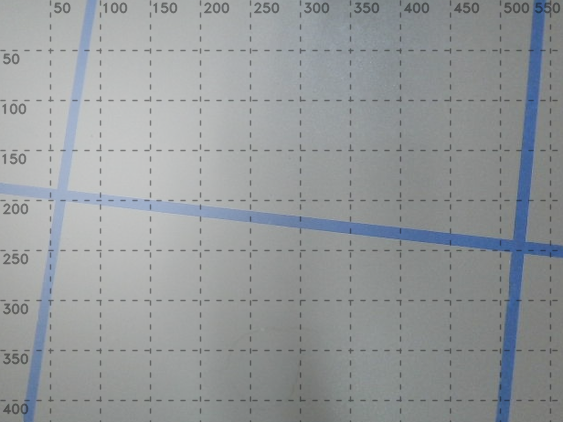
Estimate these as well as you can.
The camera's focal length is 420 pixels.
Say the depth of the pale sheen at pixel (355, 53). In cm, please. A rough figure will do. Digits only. 37
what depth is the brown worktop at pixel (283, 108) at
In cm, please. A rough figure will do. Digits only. 37
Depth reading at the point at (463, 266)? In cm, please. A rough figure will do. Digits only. 35
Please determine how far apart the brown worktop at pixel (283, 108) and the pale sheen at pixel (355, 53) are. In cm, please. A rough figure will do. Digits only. 8
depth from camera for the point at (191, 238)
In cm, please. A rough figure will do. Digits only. 37
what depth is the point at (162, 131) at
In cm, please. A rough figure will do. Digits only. 38
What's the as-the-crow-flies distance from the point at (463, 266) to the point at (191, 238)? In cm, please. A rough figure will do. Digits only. 23
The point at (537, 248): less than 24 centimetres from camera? No.
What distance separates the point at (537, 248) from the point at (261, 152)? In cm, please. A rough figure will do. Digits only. 24
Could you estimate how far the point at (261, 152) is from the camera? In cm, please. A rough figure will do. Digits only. 37
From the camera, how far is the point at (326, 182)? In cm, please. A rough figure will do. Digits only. 36
